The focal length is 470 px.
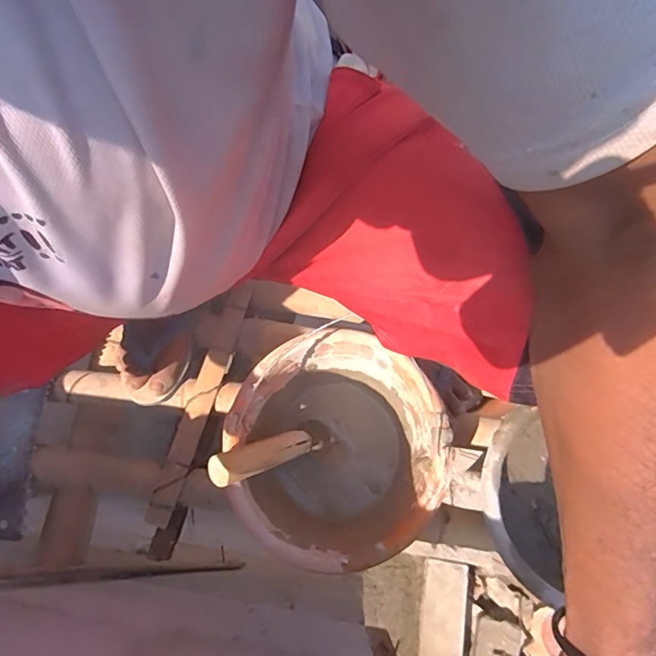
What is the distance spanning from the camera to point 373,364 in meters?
0.587

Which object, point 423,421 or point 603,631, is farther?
point 423,421

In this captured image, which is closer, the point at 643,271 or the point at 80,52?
the point at 80,52

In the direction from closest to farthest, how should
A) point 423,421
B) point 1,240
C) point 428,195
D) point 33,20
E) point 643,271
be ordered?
point 33,20, point 643,271, point 1,240, point 428,195, point 423,421

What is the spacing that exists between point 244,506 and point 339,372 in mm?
213

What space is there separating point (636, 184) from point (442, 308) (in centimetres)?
15.1

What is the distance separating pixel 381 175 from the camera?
1.176 ft

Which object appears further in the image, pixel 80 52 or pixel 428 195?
pixel 428 195

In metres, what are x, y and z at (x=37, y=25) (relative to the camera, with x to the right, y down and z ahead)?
(-0.080, -0.084, 0.130)

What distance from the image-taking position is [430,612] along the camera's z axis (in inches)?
89.24

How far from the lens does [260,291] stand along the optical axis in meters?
0.787

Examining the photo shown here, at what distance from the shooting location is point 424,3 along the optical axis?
0.128m

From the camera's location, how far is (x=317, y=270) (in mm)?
390

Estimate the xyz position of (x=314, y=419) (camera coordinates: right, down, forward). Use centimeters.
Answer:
(-1.8, 12.6, 64.8)

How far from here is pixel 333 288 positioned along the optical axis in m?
0.401

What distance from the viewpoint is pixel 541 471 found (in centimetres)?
58.7

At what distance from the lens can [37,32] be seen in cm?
13.1

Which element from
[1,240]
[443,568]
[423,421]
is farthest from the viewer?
[443,568]

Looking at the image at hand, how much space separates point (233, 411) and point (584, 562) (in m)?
0.375

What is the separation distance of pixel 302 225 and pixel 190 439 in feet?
1.387

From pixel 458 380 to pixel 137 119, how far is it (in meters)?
0.603

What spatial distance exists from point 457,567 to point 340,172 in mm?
2355

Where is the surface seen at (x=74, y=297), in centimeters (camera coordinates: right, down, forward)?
(-15.8, -1.9, 29.3)
